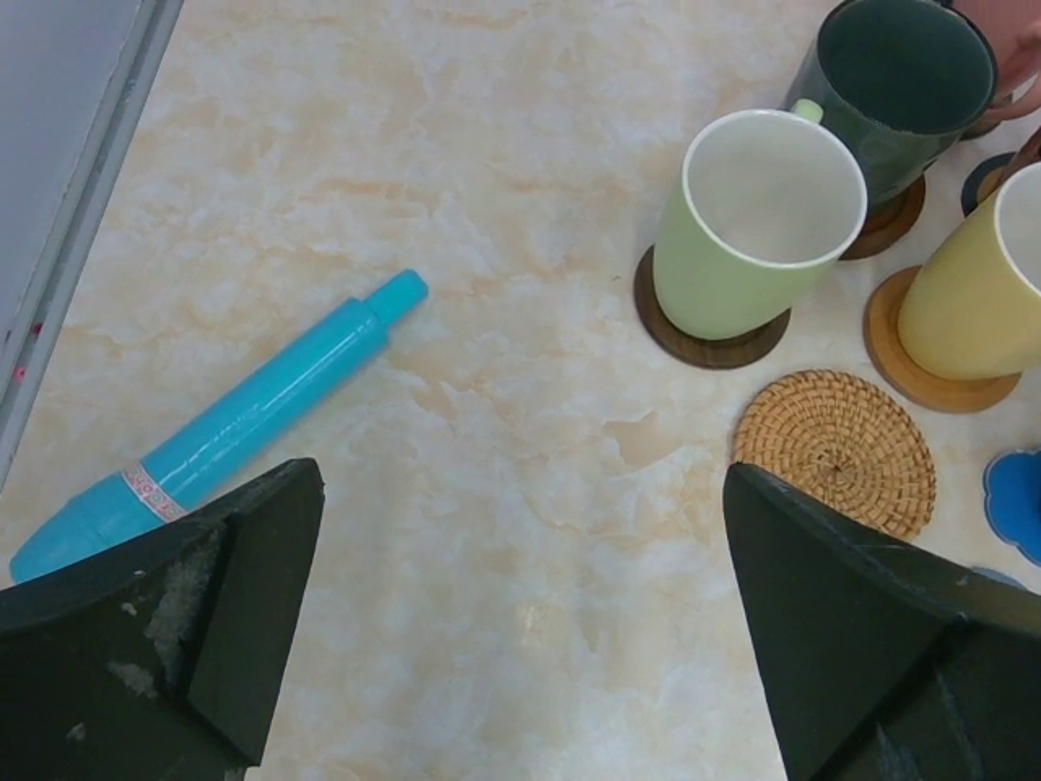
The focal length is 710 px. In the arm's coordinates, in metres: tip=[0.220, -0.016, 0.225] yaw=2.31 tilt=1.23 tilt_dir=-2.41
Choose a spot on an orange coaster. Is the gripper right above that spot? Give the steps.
Orange coaster: at (944, 394)
Spot straight below the gripper: (502, 581)
Offset right in the image ≈ 0.240 m
Offset up in the image ≈ 0.099 m
Image right, in the arm's axes = (cos(yaw), sin(yaw)) = (cos(2.31), sin(2.31)) = (-0.674, 0.739)
Image up, in the arm's axes = (-sin(yaw), cos(yaw)) = (-0.739, -0.674)
Move = offset right × image right + offset up × image up = 0.240 × (-0.674, 0.739) + 0.099 × (-0.739, -0.674) = (-0.235, 0.111) m
Goal = tip + move = (0.220, -0.016) + (-0.235, 0.111) = (-0.015, 0.095) m
Length of the move = √((-0.235)² + 0.111²) = 0.260 m
Lined up (within 0.02 m)? 0.260 ≥ 0.02, so no
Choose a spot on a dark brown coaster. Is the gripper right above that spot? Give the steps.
Dark brown coaster: at (895, 215)
Spot straight below the gripper: (502, 581)
Offset right in the image ≈ 0.230 m
Offset up in the image ≈ 0.210 m
Image right, in the arm's axes = (cos(yaw), sin(yaw)) = (cos(2.31), sin(2.31)) = (-0.674, 0.739)
Image up, in the arm's axes = (-sin(yaw), cos(yaw)) = (-0.739, -0.674)
Move = offset right × image right + offset up × image up = 0.230 × (-0.674, 0.739) + 0.210 × (-0.739, -0.674) = (-0.310, 0.028) m
Goal = tip + move = (0.220, -0.016) + (-0.310, 0.028) = (-0.090, 0.012) m
Length of the move = √((-0.310)² + 0.028²) = 0.311 m
Lined up (within 0.02 m)? 0.311 ≥ 0.02, so no
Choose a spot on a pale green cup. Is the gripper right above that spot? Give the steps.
Pale green cup: at (762, 223)
Spot straight below the gripper: (502, 581)
Offset right in the image ≈ 0.131 m
Offset up in the image ≈ 0.174 m
Image right, in the arm's axes = (cos(yaw), sin(yaw)) = (cos(2.31), sin(2.31)) = (-0.674, 0.739)
Image up, in the arm's axes = (-sin(yaw), cos(yaw)) = (-0.739, -0.674)
Move = offset right × image right + offset up × image up = 0.131 × (-0.674, 0.739) + 0.174 × (-0.739, -0.674) = (-0.217, -0.020) m
Goal = tip + move = (0.220, -0.016) + (-0.217, -0.020) = (0.003, -0.036) m
Length of the move = √((-0.217)² + (-0.020)²) = 0.218 m
Lined up (within 0.02 m)? 0.218 ≥ 0.02, so no
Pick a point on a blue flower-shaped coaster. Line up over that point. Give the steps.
Blue flower-shaped coaster: at (1020, 472)
Spot straight below the gripper: (502, 581)
Offset right in the image ≈ 0.278 m
Offset up in the image ≈ 0.057 m
Image right, in the arm's axes = (cos(yaw), sin(yaw)) = (cos(2.31), sin(2.31)) = (-0.674, 0.739)
Image up, in the arm's axes = (-sin(yaw), cos(yaw)) = (-0.739, -0.674)
Move = offset right × image right + offset up × image up = 0.278 × (-0.674, 0.739) + 0.057 × (-0.739, -0.674) = (-0.229, 0.167) m
Goal = tip + move = (0.220, -0.016) + (-0.229, 0.167) = (-0.009, 0.151) m
Length of the move = √((-0.229)² + 0.167²) = 0.283 m
Lined up to begin with (within 0.02 m)? 0.283 ≥ 0.02, so no
